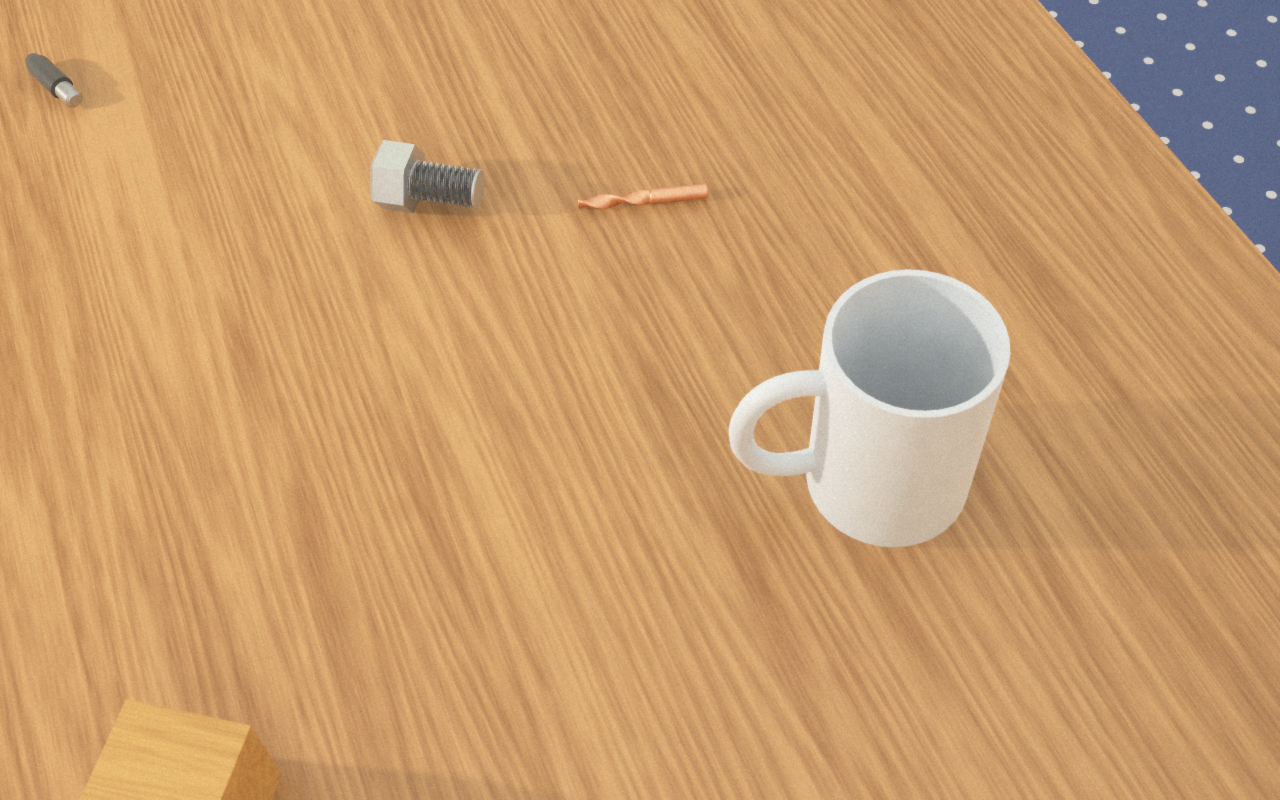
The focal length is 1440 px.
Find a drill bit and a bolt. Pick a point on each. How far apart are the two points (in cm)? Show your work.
Drill bit: pixel (648, 196), depth ≈ 72.4 cm
Bolt: pixel (420, 179), depth ≈ 71.2 cm
Offset across the image ≈ 11.3 cm
Depth offset = 72.4 − 71.2 = 1.2 cm
Distance = √(offset across the image² + depth offset²) = √(11.3² + 1.2²) = 11.4 cm
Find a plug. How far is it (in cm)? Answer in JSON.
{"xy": [53, 79], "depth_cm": 77.4}
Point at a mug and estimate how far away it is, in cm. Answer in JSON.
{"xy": [877, 444], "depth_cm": 55.3}
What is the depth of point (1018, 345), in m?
0.672
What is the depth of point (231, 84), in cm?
78.6
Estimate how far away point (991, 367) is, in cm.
56.8
